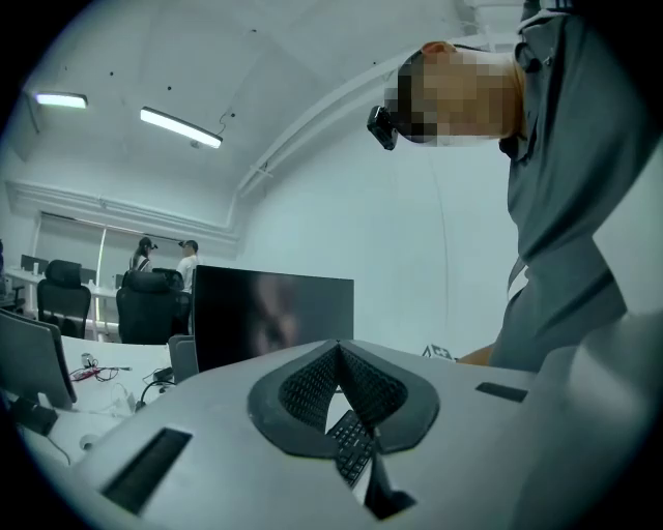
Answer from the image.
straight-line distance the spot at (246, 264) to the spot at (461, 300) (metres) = 2.86
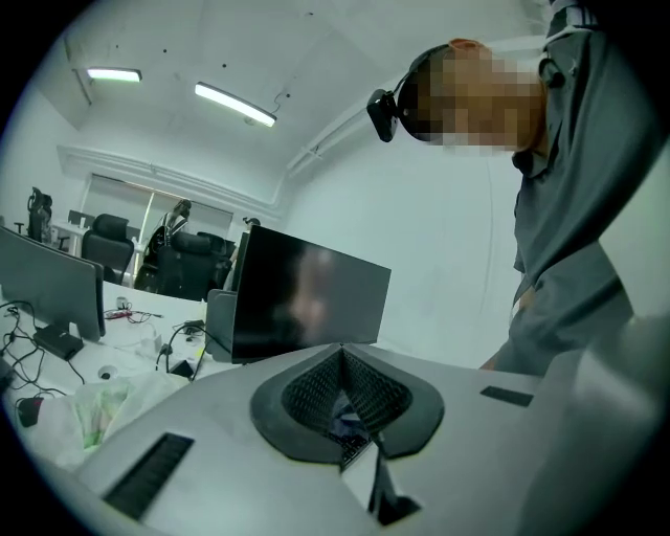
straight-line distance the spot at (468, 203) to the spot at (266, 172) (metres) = 3.15
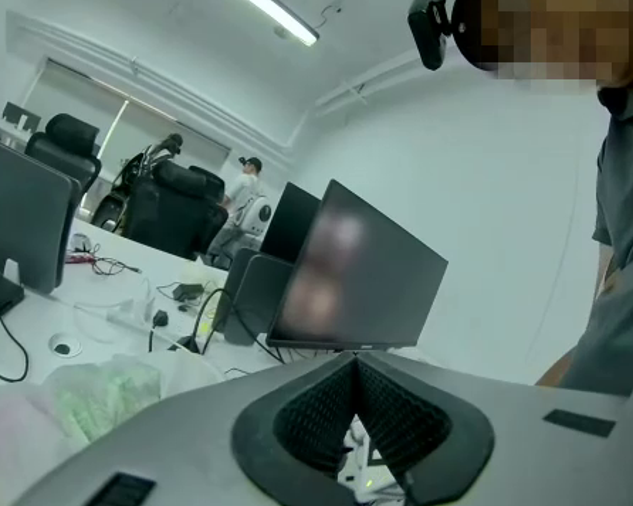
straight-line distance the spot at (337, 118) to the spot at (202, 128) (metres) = 1.94
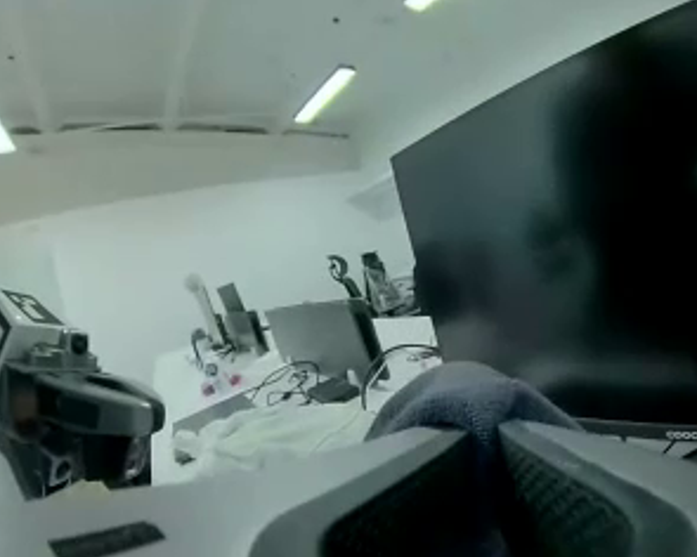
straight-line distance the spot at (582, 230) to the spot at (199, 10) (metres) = 3.46
